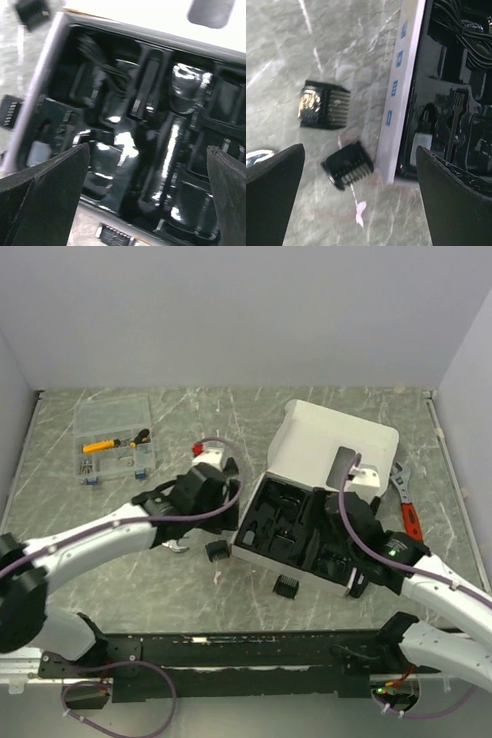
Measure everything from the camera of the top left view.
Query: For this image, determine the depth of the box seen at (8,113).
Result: 35 cm
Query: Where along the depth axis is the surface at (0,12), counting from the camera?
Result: 39 cm
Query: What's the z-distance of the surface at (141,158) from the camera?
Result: 24 cm
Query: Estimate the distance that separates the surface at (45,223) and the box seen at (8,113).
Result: 29 cm
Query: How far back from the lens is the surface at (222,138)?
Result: 21 cm
